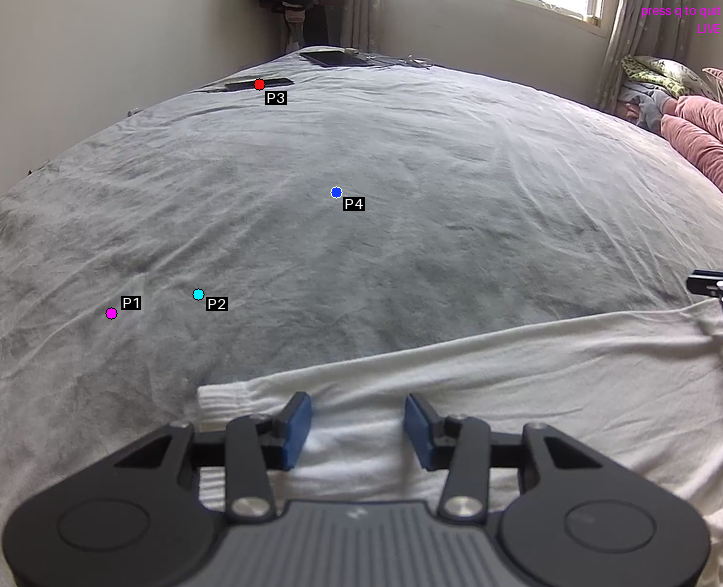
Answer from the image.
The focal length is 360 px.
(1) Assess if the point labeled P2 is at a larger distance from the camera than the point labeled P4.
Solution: no
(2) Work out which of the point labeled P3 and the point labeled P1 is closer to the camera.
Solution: the point labeled P1
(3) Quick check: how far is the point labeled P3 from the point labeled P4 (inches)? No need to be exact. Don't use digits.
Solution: twenty-five inches
